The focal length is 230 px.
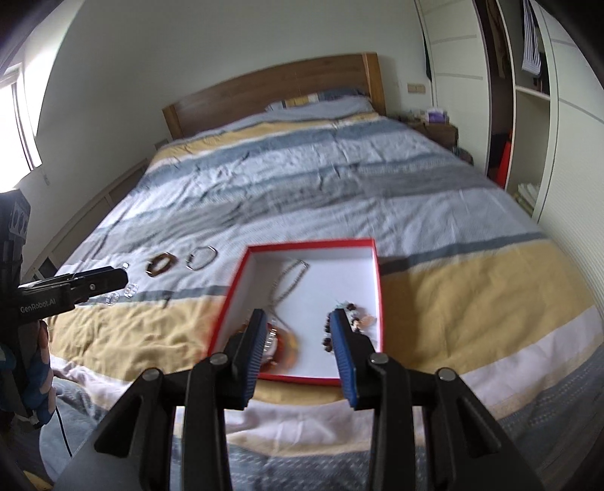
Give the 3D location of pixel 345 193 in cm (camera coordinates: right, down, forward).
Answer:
(10.8, -14.3, 52.3)

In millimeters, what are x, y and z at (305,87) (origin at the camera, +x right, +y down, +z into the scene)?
(52, -1294, 1462)

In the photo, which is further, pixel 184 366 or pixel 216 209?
pixel 216 209

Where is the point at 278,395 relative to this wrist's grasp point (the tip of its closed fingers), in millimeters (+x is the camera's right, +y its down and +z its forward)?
(-24, 123, 99)

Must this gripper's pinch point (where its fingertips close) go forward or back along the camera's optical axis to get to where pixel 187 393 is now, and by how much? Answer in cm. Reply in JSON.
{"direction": "back", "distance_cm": 7.1}

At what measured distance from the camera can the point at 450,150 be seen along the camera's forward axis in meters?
1.334

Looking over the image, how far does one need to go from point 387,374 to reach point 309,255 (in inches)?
12.20

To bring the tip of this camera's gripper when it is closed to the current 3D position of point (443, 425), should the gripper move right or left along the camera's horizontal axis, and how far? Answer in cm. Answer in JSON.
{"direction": "right", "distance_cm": 4.3}

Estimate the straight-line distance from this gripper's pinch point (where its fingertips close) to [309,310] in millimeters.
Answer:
191

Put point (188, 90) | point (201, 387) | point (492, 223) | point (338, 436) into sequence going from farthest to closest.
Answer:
point (188, 90), point (492, 223), point (338, 436), point (201, 387)

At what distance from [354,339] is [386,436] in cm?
5.2

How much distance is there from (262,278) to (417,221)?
0.299m

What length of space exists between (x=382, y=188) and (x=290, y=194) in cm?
23.3

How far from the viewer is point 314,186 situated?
59.0cm

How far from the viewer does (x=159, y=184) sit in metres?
1.075

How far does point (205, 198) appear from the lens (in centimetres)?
70.3

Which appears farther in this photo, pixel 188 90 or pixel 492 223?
pixel 188 90

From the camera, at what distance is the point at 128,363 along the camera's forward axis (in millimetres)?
274

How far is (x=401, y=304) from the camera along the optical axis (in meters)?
0.280

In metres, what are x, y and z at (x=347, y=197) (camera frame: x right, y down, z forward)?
(0.109, -0.127, 0.501)

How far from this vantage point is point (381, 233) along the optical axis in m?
0.390

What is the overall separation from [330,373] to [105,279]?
0.832ft

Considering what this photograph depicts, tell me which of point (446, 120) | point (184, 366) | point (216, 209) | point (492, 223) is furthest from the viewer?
point (446, 120)

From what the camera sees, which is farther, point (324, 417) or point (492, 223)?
point (492, 223)

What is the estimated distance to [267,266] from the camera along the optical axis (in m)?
0.394

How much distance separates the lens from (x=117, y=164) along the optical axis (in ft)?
4.968

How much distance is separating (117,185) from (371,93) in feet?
7.547
